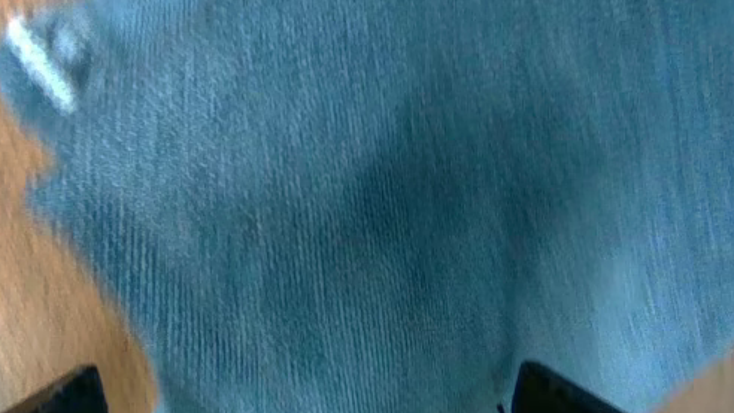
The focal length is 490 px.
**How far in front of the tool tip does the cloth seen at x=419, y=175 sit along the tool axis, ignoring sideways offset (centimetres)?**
approx. 6.8 centimetres

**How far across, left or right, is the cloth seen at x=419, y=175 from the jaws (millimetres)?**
right 33 millimetres

